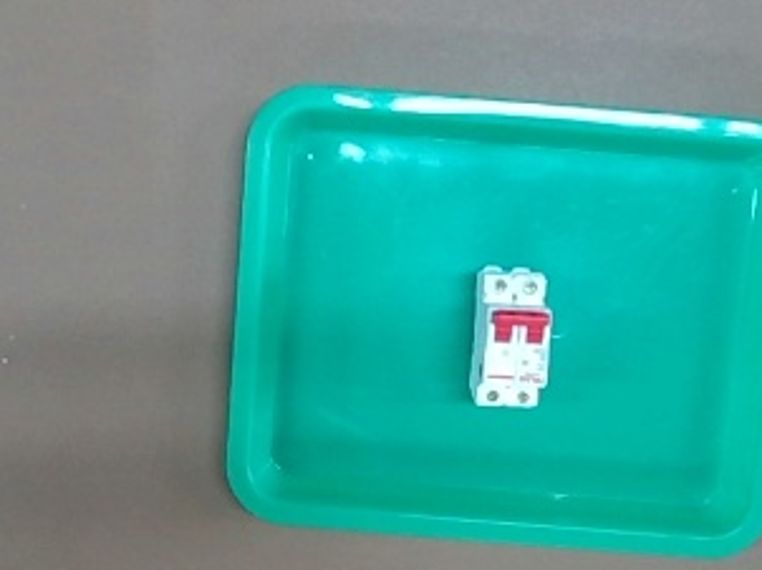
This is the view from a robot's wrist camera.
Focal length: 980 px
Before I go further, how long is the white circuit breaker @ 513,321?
Looks like 7.9 cm.
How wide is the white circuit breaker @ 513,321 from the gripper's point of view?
It's about 4.2 cm across.
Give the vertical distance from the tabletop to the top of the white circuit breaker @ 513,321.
Its top is 6.0 cm up.
